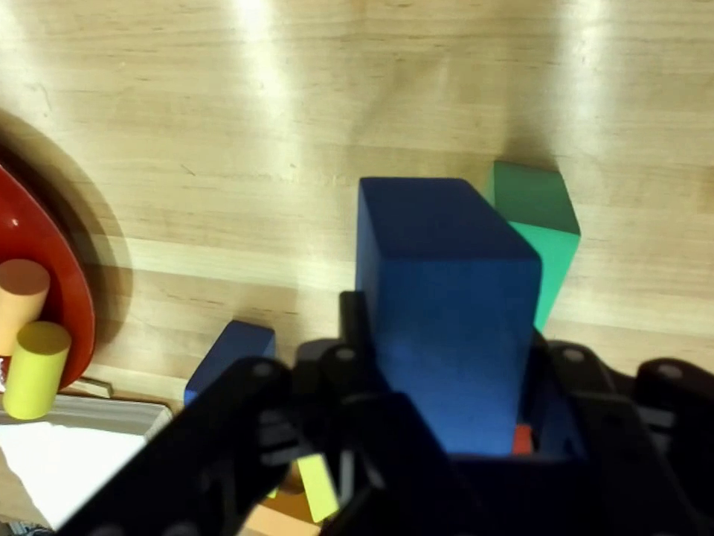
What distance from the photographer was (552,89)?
277 millimetres

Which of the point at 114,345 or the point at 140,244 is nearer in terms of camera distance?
the point at 140,244

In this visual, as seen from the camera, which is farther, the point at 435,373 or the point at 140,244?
the point at 140,244

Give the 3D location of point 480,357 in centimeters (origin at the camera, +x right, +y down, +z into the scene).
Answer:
(3.0, 2.2, 13.3)

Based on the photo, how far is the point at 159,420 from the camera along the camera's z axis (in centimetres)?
44.9

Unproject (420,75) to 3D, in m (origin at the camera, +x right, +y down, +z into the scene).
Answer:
(0.033, -0.100, 0.285)

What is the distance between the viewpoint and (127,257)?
38.8 cm

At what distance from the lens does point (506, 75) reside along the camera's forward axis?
0.278 meters

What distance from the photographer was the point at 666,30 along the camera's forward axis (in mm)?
256

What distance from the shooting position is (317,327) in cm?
38.6

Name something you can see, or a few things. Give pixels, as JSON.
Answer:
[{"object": "smaller dark-blue block", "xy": [232, 356]}]

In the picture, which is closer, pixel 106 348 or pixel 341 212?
pixel 341 212

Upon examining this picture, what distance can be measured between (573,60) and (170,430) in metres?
0.256

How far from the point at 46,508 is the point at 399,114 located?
51.4cm

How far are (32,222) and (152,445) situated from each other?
1.136 feet

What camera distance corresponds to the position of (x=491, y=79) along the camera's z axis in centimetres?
28.0

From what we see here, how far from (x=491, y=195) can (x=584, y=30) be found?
8.7 centimetres

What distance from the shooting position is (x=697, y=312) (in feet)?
1.066
